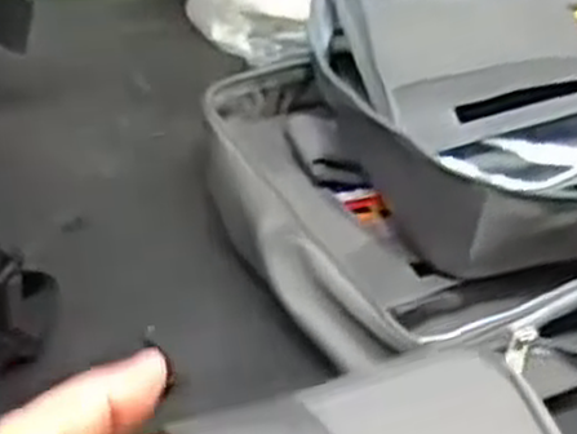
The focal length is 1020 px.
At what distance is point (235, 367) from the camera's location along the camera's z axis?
1.918 feet

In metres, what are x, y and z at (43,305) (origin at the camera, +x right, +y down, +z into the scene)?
(-0.139, 0.052, 0.613)

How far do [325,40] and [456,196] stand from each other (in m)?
0.148

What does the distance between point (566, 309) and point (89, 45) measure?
537 mm

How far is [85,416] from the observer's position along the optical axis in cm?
29.6

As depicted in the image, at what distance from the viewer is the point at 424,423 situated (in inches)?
15.88

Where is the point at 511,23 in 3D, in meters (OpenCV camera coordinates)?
(0.144, -0.125, 0.664)

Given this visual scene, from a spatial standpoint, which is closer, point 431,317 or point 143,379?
point 143,379

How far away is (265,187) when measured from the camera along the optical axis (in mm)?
621

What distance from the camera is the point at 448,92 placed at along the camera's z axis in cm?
61.0

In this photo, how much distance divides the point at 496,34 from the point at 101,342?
30.8 cm

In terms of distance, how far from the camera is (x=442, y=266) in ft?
1.896

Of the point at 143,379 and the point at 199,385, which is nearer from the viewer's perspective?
the point at 143,379

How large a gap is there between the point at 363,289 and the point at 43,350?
181mm

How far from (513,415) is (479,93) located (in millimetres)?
259

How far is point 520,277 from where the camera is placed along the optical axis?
1.950ft

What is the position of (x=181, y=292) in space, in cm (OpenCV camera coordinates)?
(-6.4, 4.6, 63.4)

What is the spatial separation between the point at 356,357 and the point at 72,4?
50.3 centimetres

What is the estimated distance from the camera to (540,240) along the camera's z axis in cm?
54.9

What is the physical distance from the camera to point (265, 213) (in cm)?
60.8
